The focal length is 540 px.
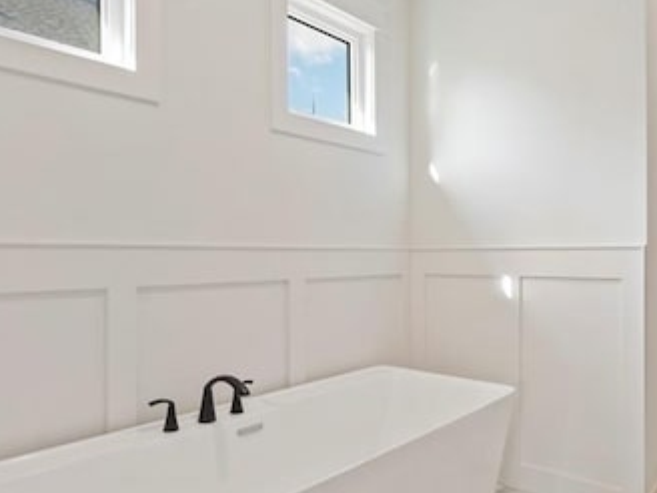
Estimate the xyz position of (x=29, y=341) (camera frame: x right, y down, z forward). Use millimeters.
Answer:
(-843, 279, 1796)

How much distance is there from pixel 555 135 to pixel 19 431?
228 centimetres

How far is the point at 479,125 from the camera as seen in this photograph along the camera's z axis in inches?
105

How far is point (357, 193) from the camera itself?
2.76 metres

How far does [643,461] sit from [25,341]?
2.29 m

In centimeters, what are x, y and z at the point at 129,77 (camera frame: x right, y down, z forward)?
(-64, -57, 199)

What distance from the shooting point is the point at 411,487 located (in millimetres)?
1691

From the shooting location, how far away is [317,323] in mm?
2565

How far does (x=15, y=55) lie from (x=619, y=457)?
2626mm

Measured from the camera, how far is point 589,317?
2.25 m

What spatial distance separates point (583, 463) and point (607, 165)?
1359mm

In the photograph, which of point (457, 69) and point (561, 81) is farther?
point (457, 69)

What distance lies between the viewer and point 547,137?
2388mm

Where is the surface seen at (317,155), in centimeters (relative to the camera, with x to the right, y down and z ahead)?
(-3, -43, 258)

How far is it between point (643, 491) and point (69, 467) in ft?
6.87

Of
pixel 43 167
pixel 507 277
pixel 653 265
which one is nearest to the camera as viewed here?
pixel 43 167

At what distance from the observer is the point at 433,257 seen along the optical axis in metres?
2.89

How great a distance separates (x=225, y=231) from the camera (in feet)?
7.40

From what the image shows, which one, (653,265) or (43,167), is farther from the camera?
(653,265)

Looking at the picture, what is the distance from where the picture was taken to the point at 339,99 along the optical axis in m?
2.87

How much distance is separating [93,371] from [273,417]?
619mm

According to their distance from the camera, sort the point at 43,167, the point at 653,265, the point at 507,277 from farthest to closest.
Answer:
1. the point at 507,277
2. the point at 653,265
3. the point at 43,167

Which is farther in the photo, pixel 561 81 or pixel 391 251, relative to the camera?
pixel 391 251
